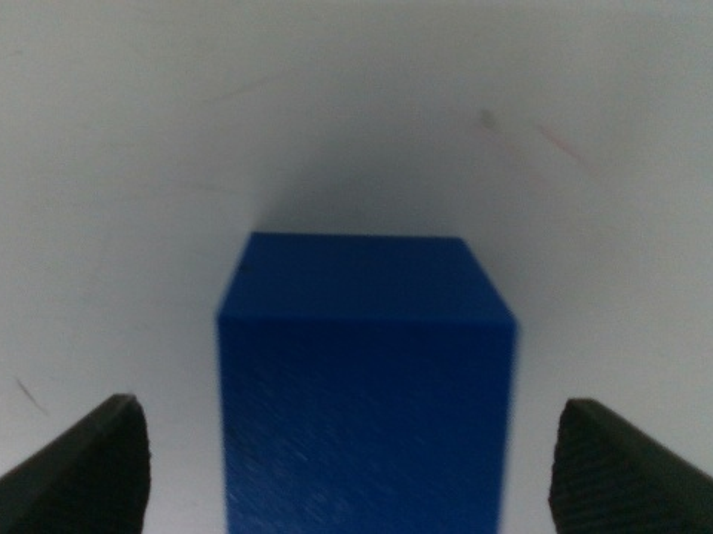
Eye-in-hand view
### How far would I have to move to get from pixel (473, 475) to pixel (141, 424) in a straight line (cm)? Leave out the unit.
6.5

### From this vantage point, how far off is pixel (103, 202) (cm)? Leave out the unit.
16.0

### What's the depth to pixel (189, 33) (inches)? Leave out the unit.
5.9

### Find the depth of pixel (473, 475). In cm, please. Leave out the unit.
13.5

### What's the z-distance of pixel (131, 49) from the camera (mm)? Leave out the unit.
150

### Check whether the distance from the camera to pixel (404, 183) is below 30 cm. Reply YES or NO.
YES

